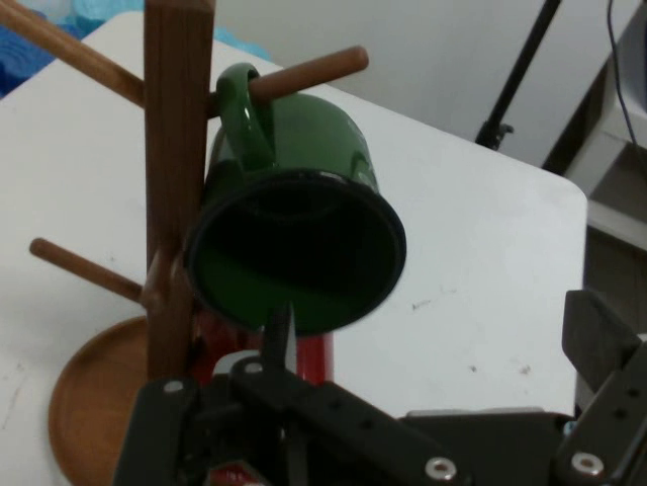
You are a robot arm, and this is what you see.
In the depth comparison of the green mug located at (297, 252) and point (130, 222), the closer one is the green mug located at (297, 252).
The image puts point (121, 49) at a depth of 68 cm.
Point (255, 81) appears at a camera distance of 23 cm.
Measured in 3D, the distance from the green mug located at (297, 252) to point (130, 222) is 27 cm.
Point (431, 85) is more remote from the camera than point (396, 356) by 61 cm.
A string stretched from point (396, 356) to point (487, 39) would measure 70 cm.
